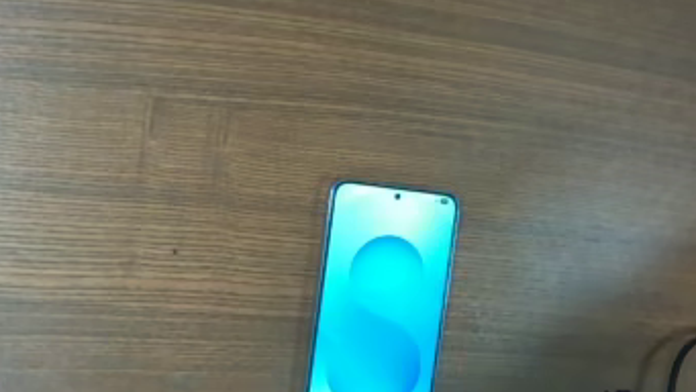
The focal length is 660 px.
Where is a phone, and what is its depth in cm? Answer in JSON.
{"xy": [392, 223], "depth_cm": 34.4}
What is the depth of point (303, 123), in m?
0.34
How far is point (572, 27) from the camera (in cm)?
37.3
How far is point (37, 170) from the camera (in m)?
0.31
